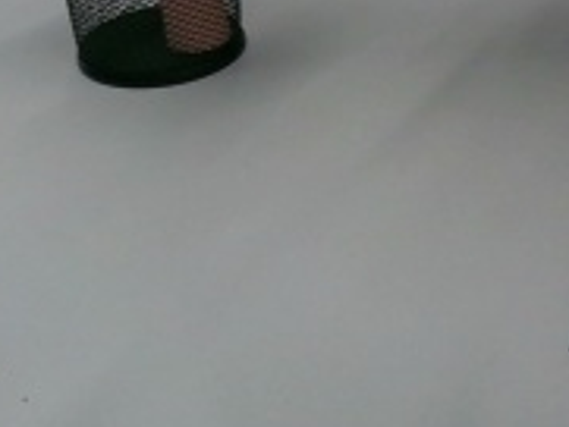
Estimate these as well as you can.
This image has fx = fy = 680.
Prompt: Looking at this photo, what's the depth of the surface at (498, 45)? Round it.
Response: Approx. 0.33 meters.

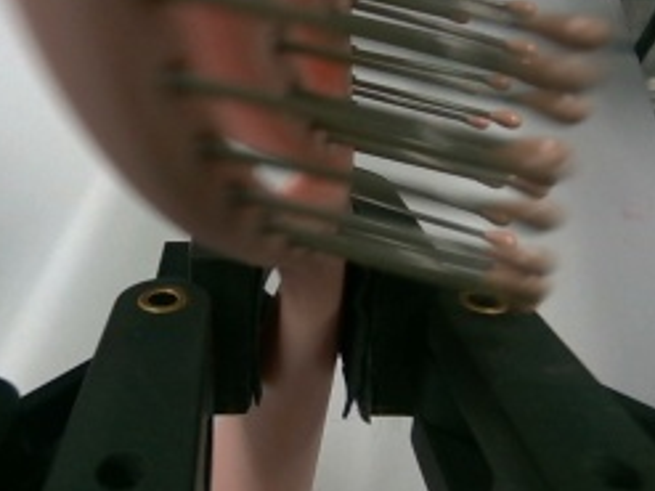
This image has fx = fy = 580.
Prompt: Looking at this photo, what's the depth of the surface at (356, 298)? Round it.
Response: Approx. 0.08 meters.

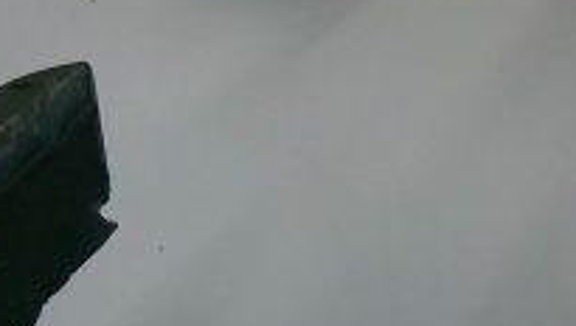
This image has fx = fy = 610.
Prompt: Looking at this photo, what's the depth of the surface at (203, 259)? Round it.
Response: Approx. 0.18 meters.

